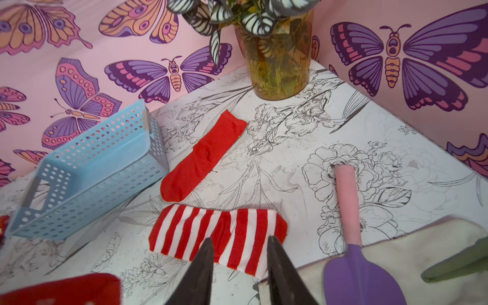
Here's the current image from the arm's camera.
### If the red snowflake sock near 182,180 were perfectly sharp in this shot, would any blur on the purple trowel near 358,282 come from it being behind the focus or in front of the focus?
In front of the focus.

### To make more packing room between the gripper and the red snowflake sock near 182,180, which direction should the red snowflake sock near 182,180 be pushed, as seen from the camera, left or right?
Left.

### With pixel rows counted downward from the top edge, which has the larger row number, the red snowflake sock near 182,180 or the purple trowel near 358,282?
The purple trowel.

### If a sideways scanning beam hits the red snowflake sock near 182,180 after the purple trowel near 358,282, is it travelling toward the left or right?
Left.

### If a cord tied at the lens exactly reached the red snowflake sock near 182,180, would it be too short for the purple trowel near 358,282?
No.

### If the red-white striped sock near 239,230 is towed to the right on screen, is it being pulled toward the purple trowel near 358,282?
Yes.

